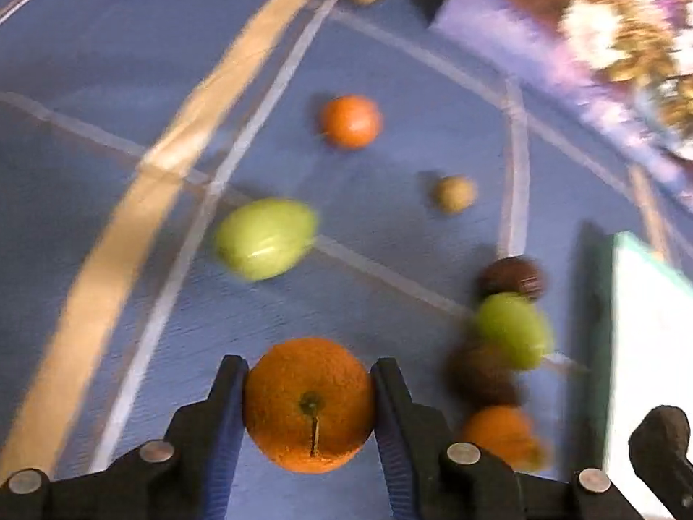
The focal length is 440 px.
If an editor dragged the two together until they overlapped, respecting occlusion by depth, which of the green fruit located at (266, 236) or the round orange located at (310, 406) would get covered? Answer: the green fruit
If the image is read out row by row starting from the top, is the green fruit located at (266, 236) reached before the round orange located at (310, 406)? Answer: yes
